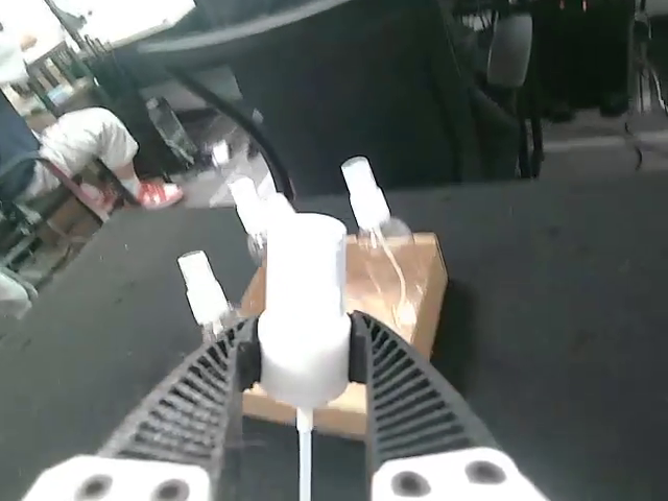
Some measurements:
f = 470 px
Of the spot at (251, 341) and the spot at (306, 129), the one with the larger depth is the spot at (306, 129).
The spot at (180, 197) is at a depth of 77 inches.
The spot at (193, 167) is at a depth of 83 inches.
The z-distance from the camera to the spot at (208, 285) is 12 inches.
The spot at (661, 398) appears at a camera distance of 11 inches.
The direct distance between the spot at (208, 285) and the spot at (193, 167) works out to 75 inches.
The spot at (150, 434) has a depth from the camera of 3 inches.
The straight-line distance between the spot at (661, 398) and the spot at (251, 341) is 11 inches.
